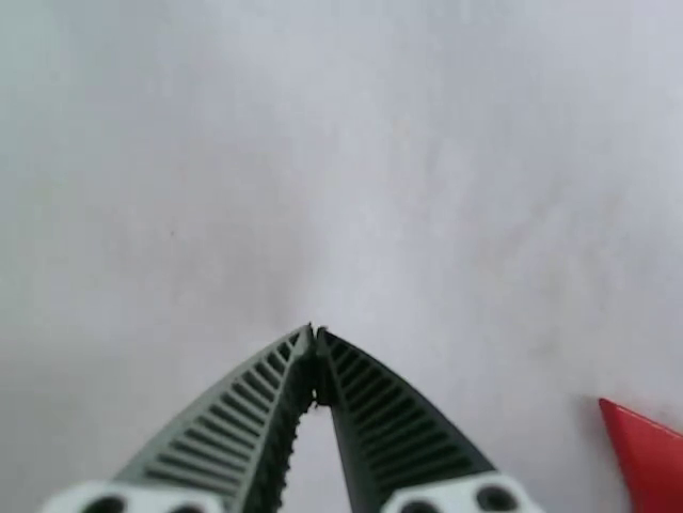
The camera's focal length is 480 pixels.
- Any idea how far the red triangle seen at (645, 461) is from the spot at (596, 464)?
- Approx. 1.5 centimeters.
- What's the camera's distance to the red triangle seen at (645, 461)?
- Approx. 14.8 centimeters.
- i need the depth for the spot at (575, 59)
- Approx. 14.6 centimeters.
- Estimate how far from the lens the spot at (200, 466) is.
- Approx. 8.2 centimeters.
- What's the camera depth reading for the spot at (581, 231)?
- Approx. 14.7 centimeters.
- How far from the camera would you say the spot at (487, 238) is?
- Approx. 14.7 centimeters.
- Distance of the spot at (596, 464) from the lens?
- Approx. 14.9 centimeters.
